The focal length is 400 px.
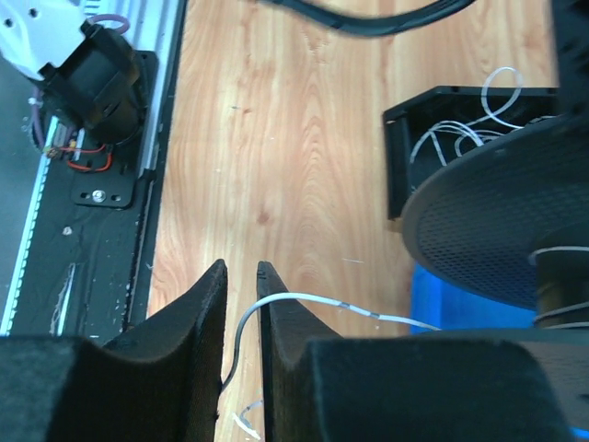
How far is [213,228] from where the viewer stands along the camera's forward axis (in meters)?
0.427

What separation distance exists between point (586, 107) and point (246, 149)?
387 millimetres

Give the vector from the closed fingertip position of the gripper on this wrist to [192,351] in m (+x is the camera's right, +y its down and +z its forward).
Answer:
(0.001, 0.005, -0.078)

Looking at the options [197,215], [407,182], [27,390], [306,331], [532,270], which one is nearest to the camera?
[27,390]

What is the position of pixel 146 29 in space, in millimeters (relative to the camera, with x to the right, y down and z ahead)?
(-189, -245, 486)

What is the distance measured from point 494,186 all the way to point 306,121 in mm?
335

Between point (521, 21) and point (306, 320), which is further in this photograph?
point (521, 21)

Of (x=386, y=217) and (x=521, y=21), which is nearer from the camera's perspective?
(x=386, y=217)

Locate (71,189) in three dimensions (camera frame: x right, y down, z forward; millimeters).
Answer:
(-252, -36, 424)

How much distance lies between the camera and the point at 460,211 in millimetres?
171

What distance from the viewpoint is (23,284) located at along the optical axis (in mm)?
398

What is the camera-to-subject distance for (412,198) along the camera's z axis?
177 mm

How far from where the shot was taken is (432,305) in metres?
0.362

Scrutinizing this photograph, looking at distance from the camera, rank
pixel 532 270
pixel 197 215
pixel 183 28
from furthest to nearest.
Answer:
pixel 183 28, pixel 197 215, pixel 532 270

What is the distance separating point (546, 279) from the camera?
17.5cm

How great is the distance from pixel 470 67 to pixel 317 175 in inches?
9.09

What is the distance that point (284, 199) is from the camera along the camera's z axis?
0.439 meters

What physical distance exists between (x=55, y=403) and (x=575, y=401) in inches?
7.76

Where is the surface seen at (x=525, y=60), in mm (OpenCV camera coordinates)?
(275, -192, 494)

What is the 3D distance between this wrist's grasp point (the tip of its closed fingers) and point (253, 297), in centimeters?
27.1

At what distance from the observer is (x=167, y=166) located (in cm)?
44.3

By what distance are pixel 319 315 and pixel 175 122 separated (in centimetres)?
27.4

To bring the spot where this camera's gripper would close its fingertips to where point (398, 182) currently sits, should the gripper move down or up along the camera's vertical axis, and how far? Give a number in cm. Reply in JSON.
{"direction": "up", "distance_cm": 5.7}

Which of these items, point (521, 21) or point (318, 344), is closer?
point (318, 344)

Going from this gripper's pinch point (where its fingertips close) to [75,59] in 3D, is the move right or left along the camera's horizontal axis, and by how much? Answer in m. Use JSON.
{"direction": "left", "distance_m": 0.158}

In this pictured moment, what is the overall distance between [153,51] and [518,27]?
17.75 inches

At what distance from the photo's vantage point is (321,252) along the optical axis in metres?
0.426
